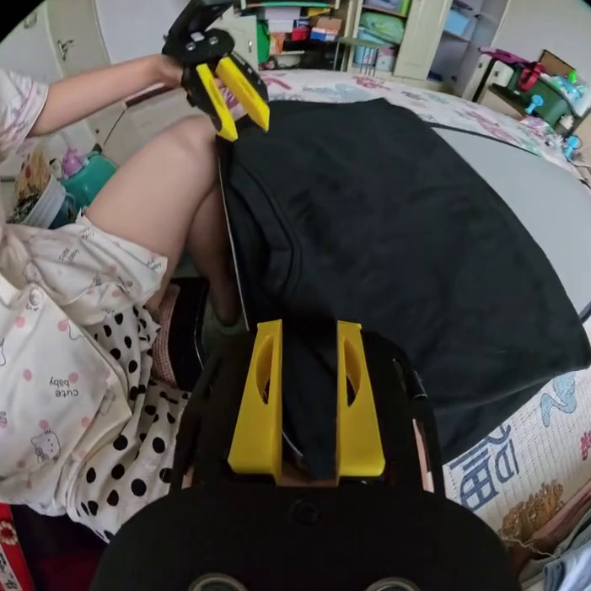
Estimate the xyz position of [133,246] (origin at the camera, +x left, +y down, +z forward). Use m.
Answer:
(0.287, -0.095, 0.368)

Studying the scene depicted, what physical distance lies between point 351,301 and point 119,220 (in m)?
0.429

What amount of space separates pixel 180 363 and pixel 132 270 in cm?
20.3

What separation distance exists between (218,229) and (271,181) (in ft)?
0.940

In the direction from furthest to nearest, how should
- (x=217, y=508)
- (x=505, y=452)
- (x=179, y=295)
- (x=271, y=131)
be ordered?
(x=179, y=295), (x=271, y=131), (x=505, y=452), (x=217, y=508)

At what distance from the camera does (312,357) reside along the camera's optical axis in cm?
21.5

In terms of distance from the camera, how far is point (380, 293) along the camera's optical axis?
245mm

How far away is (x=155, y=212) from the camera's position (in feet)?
1.335

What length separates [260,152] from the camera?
36.3 centimetres

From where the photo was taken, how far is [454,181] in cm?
34.6

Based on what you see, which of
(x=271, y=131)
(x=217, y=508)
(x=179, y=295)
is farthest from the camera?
(x=179, y=295)

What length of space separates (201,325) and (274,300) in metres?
0.316

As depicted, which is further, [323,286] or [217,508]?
[323,286]

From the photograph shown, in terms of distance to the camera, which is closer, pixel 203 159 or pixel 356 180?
pixel 356 180

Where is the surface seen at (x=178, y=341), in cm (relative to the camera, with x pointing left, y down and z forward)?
(24.6, 8.8, 45.6)

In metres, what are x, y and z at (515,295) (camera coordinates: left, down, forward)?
(-0.310, -0.012, 0.246)

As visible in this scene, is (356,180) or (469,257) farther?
(356,180)

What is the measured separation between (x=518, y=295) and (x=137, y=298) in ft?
1.945

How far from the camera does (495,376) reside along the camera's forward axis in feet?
0.665

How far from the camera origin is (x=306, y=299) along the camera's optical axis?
9.44 inches

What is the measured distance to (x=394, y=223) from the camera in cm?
28.9

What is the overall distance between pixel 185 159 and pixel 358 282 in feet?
1.407

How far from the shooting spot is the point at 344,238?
10.88 inches
